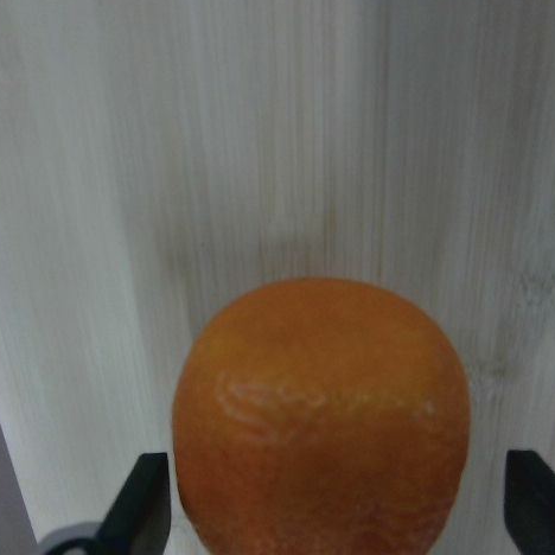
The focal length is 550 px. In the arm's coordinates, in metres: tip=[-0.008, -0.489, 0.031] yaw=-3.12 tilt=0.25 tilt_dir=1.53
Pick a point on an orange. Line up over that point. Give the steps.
Orange: at (321, 413)
Going straight down, the gripper lands at: (327, 416)
Offset right in the picture ~ -0.004 m
Offset up in the picture ~ 0.044 m
Picture right, in the arm's axes = (cos(yaw), sin(yaw)) = (cos(-3.12), sin(-3.12)) = (-1.000, -0.022)
Picture up, in the arm's axes = (-sin(yaw), cos(yaw)) = (0.022, -1.000)
Move = offset right * picture right + offset up * picture up = -0.004 * (-1.000, -0.022) + 0.044 * (0.022, -1.000) = (0.005, -0.044) m
Target = tip + move = (-0.008, -0.489) + (0.005, -0.044) = (-0.003, -0.533) m
Length of the move = sqrt(0.005**2 + (-0.044)**2) = 0.044 m
Lined up before moving (within 0.02 m)? 0.044 >= 0.02, so no
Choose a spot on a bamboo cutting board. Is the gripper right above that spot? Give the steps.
Bamboo cutting board: at (147, 152)
Going straight down, the gripper lands at: (327, 416)
Offset right in the picture ~ -0.049 m
Offset up in the picture ~ 0.089 m
Picture right, in the arm's axes = (cos(yaw), sin(yaw)) = (cos(-3.12), sin(-3.12)) = (-1.000, -0.022)
Picture up, in the arm's axes = (-sin(yaw), cos(yaw)) = (0.022, -1.000)
Move = offset right * picture right + offset up * picture up = -0.049 * (-1.000, -0.022) + 0.089 * (0.022, -1.000) = (0.051, -0.088) m
Target = tip + move = (-0.008, -0.489) + (0.051, -0.088) = (0.043, -0.577) m
Length of the move = sqrt(0.051**2 + (-0.088)**2) = 0.102 m
Lined up (within 0.02 m)? 0.102 >= 0.02, so no
